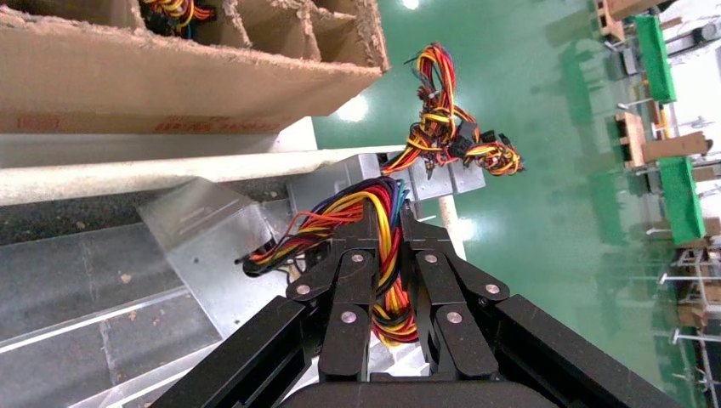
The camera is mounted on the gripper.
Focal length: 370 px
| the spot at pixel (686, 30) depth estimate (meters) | 3.929 |
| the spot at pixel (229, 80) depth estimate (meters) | 0.374 |
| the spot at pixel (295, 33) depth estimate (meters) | 0.447 |
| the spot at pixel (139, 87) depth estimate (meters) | 0.350 |
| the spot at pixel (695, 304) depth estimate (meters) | 4.663 |
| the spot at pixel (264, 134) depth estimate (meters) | 0.652 |
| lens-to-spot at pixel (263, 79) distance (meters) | 0.392 |
